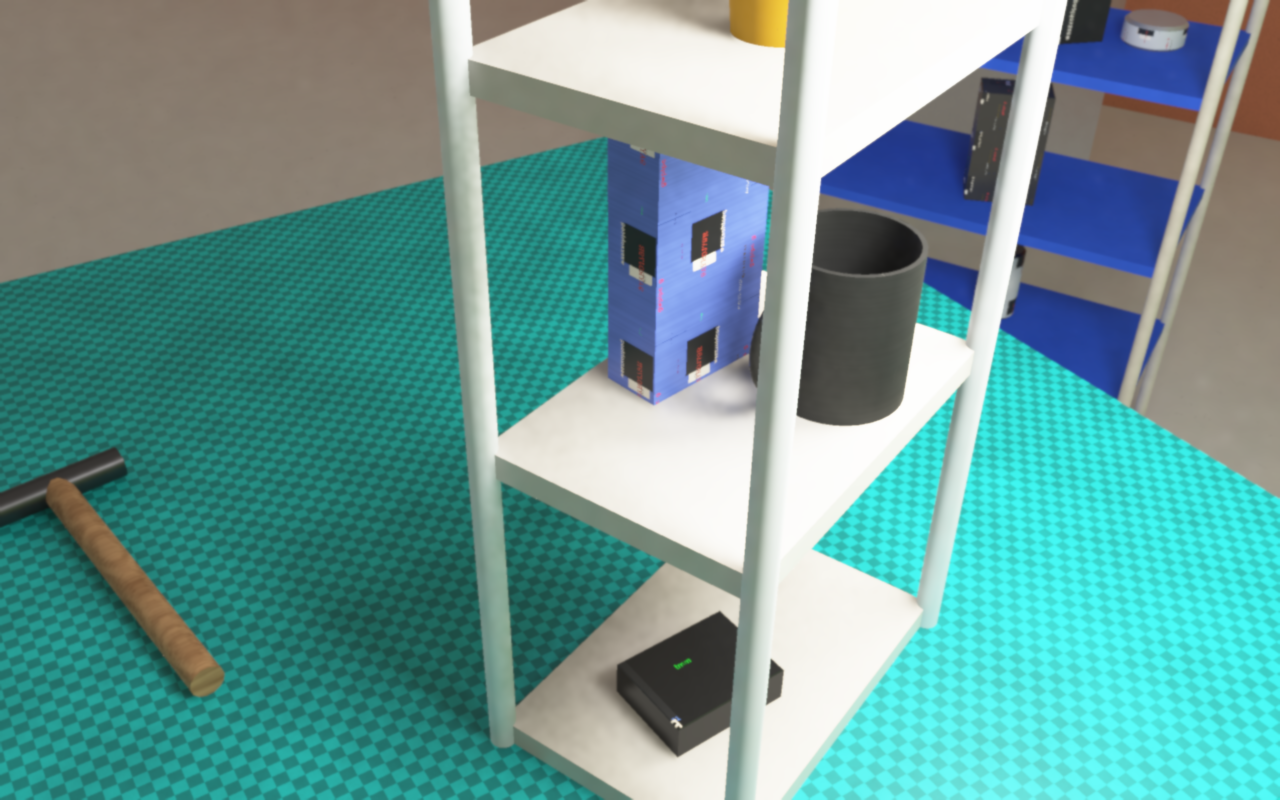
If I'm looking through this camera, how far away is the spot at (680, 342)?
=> 73.1 centimeters
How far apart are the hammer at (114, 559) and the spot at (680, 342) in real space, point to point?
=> 49.9 centimeters
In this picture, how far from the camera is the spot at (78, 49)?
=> 382.6 centimeters
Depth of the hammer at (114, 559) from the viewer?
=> 94.7 centimeters
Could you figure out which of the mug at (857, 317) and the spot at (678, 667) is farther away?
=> the spot at (678, 667)
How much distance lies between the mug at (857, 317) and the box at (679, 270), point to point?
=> 10.2 centimeters
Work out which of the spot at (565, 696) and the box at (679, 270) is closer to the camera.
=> the box at (679, 270)
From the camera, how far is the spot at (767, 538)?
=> 59.0 centimeters
